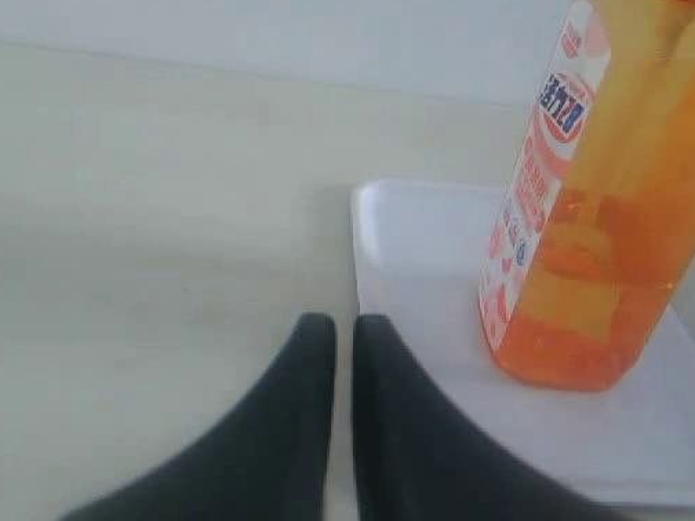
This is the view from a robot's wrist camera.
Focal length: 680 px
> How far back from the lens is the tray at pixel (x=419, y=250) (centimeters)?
45.8
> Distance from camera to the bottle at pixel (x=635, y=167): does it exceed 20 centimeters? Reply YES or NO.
YES
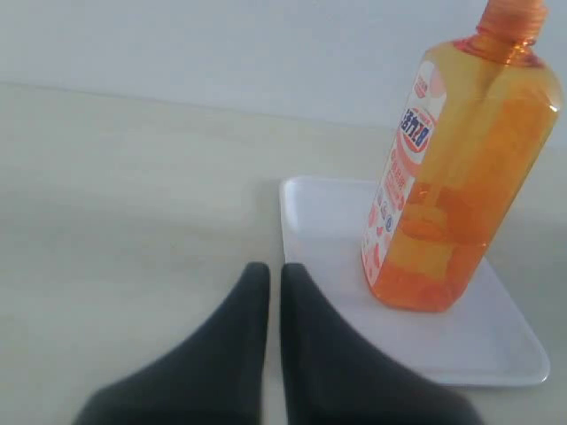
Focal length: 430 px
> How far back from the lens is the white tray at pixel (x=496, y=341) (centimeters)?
34.9
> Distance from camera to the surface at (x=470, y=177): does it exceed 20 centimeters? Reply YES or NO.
YES
